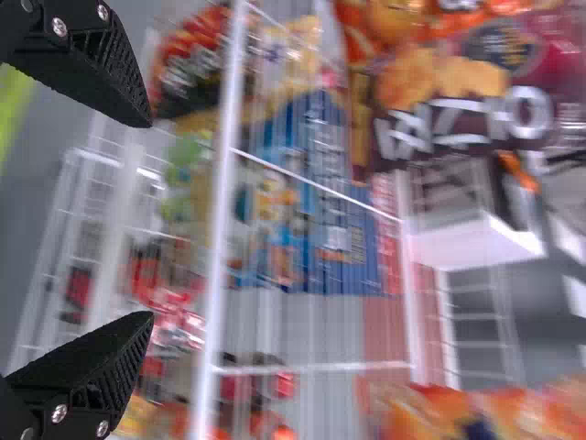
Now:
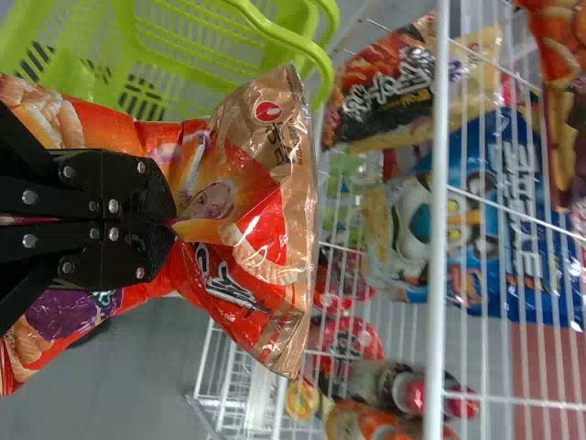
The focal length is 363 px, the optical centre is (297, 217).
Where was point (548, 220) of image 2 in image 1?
[354, 196]
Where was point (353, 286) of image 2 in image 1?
[186, 278]
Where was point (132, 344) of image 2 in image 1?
out of view
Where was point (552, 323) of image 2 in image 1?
[357, 292]
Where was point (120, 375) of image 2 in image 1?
out of view
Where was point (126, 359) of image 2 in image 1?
out of view
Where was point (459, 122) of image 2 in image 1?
[279, 102]
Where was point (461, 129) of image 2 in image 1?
[281, 109]
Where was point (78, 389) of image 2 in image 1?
out of view
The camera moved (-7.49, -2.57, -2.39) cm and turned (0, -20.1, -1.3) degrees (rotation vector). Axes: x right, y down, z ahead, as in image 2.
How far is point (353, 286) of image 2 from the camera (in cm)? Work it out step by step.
Match in image 1: (186, 278)
Lens distortion: small
Without the rotation = (186, 278) rotated by (0, 20.1, 1.3) degrees = (315, 274)
Parallax in x = 315 - 353 = -38 px
Pixels from centre = 315 - 297 = 18 px
Depth = (focal length * move right - pixels from centre * move ahead) / parallax = (363 * (-7.49) - 18 * (-2.39)) / (-38) = (-2718.87 - (-43.02)) / (-38) = -2675.85 / (-38) = 70.4 cm
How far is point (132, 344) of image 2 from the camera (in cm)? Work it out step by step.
Match in image 1: out of view, so can't triangulate
Depth by eye ~ 106.2 cm
